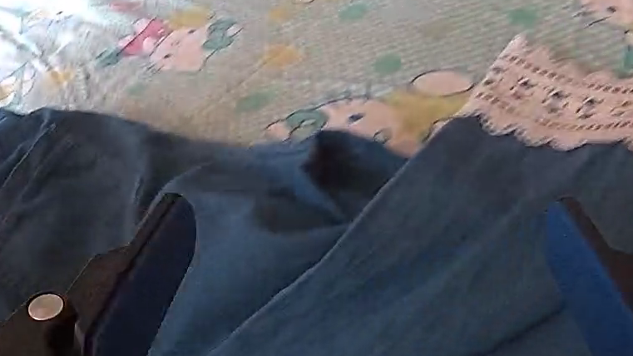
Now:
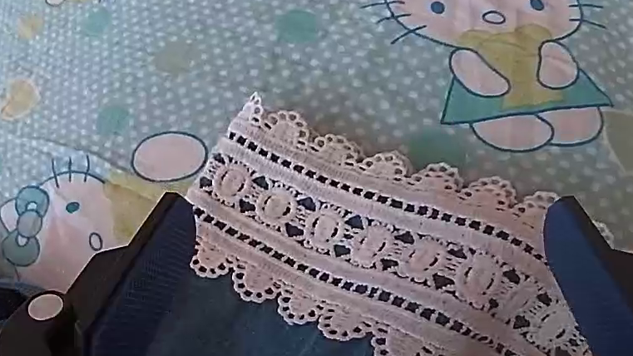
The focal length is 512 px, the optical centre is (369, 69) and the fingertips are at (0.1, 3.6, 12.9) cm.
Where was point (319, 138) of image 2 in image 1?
[557, 65]
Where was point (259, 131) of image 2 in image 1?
[524, 54]
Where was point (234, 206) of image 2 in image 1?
[510, 96]
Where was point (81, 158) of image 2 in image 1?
[360, 88]
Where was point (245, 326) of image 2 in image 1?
[528, 161]
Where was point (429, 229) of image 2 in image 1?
out of view
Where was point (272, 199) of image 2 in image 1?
[535, 93]
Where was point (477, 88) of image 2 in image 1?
out of view
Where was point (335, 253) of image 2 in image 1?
[582, 118]
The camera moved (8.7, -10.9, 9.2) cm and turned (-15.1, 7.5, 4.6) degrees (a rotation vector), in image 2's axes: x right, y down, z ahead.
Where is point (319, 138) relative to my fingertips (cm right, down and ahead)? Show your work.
In image 1: (557, 65)
Lens distortion: small
With the camera's turn undone = (557, 65) rotated by (15.1, -7.5, -4.6) degrees = (483, -83)
Disparity in y = -83 - 138 = -221 px
Pixels from centre = -83 - 69 = -152 px
Depth = (focal length * move down - pixels from centre * move ahead) / disparity = (512 * (-10.9) - (-152) * 9.2) / (-221) = (-5580.8 - (-1398.4)) / (-221) = -4182.4 / (-221) = 18.9 cm
Right of the camera = (x - centre x) * depth / focal length = (319 - 369) * 18.9 / 512 = -1.8 cm
Down from the camera = (y - centre y) * depth / focal length = (138 - 69) * 18.9 / 512 = 2.5 cm
Offset = (right, down, depth) - fingertips = (-1.8, 2.5, 18.9) - (0.1, 3.6, 12.9) = (-1.9, -1.1, 6.0) cm
Is that point where the fingertips would close? no
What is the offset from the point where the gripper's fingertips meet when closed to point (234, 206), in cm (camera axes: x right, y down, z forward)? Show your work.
In image 1: (510, 96)
Lens distortion: small
With the camera's turn undone = (510, 96) rotated by (15.1, -7.5, -4.6) degrees = (438, -48)
Disparity in y = -48 - 206 = -254 px
Pixels from centre = -48 - 69 = -117 px
Depth = (focal length * move down - pixels from centre * move ahead) / disparity = (512 * (-10.9) - (-117) * 9.2) / (-254) = (-5580.8 - (-1076.4)) / (-254) = -4504.4 / (-254) = 17.7 cm
Right of the camera ≈ -4.9 cm
Down from the camera ≈ 5.0 cm
Offset = (right, down, depth) - fingertips = (-4.9, 5.0, 17.7) - (0.1, 3.6, 12.9) = (-5.0, 1.4, 4.8) cm
Is that point where the fingertips would close? no
